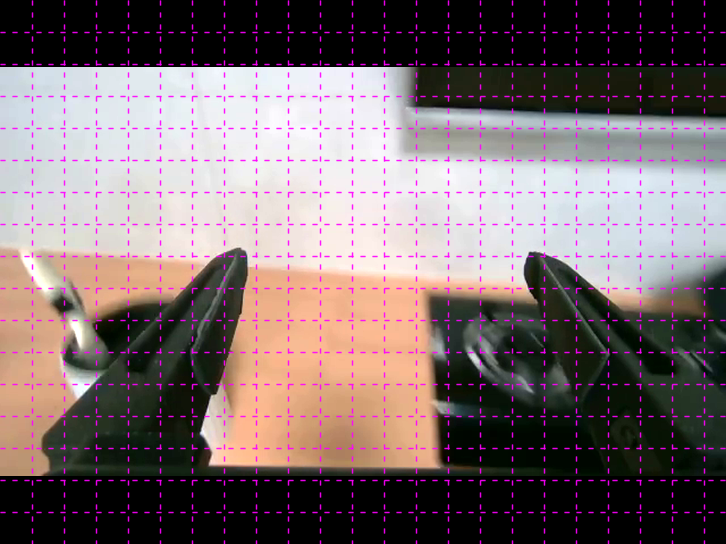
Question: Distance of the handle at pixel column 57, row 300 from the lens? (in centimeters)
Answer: 38.1 centimetres

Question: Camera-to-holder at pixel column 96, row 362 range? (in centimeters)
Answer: 40.0 centimetres

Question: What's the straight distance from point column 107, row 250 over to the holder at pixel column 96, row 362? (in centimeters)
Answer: 74.3 centimetres

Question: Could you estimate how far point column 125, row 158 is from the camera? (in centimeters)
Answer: 85.4 centimetres

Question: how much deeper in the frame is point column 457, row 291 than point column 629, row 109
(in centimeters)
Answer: 25.7 centimetres

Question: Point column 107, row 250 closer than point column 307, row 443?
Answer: No

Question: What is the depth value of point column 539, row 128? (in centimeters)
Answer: 65.8 centimetres

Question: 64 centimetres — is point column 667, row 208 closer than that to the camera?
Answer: No

